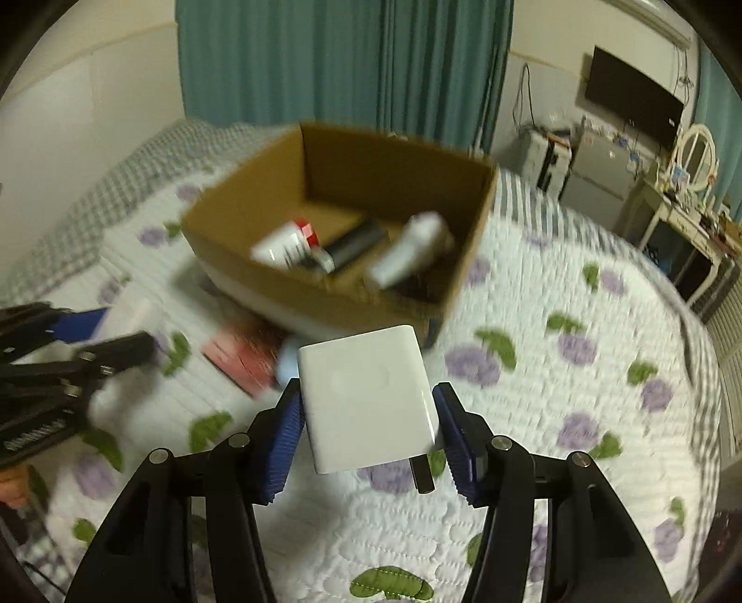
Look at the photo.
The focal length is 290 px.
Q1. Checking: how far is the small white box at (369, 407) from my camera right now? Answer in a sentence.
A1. The small white box at (369, 407) lies at roughly 97 mm from the camera.

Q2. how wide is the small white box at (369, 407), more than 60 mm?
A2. No

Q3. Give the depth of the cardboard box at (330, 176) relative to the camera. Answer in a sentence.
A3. The depth of the cardboard box at (330, 176) is 317 mm.

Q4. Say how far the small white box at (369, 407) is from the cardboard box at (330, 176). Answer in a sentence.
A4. The direct distance between the small white box at (369, 407) and the cardboard box at (330, 176) works out to 299 mm.

